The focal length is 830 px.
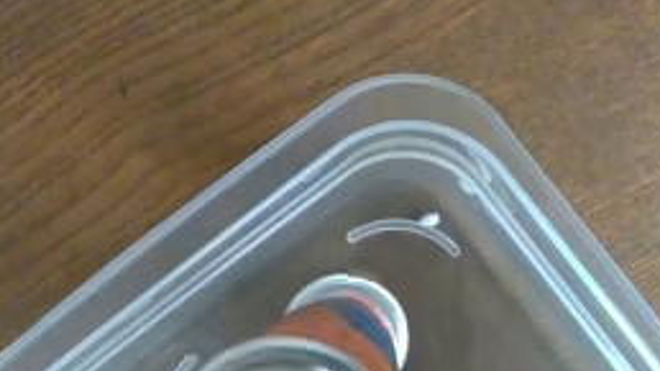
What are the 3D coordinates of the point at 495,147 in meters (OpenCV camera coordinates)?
(0.045, -0.010, 0.228)

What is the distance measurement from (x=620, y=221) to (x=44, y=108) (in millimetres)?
164

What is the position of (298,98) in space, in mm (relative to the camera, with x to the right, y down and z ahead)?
(-9, -24, 234)

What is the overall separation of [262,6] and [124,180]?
6.2cm

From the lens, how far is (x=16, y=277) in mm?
241

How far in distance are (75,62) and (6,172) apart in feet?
0.12

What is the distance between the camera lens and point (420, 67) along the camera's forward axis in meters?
0.23

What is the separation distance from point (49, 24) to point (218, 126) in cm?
5.7

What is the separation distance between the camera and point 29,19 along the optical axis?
0.24 m

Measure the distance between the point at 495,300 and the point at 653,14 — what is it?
8.8cm

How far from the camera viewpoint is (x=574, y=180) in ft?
0.74

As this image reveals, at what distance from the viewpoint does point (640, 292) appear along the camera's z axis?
224 millimetres

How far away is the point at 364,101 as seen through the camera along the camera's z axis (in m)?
0.23

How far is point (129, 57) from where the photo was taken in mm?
239

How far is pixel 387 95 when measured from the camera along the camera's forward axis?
0.23 metres

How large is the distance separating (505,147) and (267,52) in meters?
0.07

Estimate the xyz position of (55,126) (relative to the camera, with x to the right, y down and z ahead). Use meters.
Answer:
(-0.078, -0.016, 0.241)

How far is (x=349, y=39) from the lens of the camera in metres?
0.23
